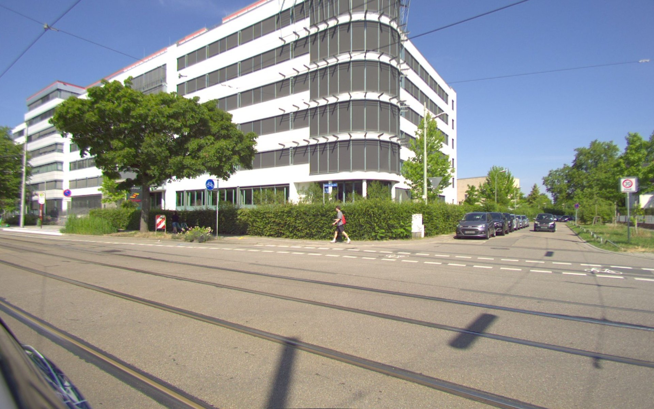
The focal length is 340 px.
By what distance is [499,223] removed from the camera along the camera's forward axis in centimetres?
2165

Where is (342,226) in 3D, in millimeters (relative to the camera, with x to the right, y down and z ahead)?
(974, 1087, 16497)

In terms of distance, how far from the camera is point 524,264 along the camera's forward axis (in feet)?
33.0

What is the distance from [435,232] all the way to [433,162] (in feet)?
21.4

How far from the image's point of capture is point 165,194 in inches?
1625

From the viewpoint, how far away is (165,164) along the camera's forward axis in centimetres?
1955

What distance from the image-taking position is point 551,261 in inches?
415

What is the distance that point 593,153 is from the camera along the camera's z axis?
77.0 metres

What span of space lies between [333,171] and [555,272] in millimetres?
19870

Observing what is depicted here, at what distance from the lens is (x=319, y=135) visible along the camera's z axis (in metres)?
28.3

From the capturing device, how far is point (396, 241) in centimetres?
1764

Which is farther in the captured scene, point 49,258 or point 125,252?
point 125,252

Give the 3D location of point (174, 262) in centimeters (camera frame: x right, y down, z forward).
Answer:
(-455, 177, 1052)

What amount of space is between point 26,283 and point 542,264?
13.0m

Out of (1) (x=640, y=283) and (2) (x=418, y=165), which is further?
(2) (x=418, y=165)

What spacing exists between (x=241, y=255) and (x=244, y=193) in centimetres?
2953

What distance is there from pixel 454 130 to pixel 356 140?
118 ft

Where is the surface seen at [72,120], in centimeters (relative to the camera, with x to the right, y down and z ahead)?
(-1523, -493, 2074)

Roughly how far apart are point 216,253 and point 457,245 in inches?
417

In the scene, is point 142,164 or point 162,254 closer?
point 162,254

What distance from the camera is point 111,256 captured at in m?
12.5

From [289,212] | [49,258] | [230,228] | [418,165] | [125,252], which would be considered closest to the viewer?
[49,258]

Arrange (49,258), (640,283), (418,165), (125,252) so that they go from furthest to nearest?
(418,165) > (125,252) > (49,258) > (640,283)
